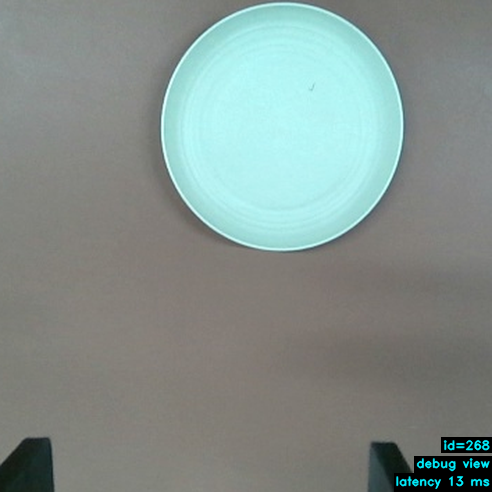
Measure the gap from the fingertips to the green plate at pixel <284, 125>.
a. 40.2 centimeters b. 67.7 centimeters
a.
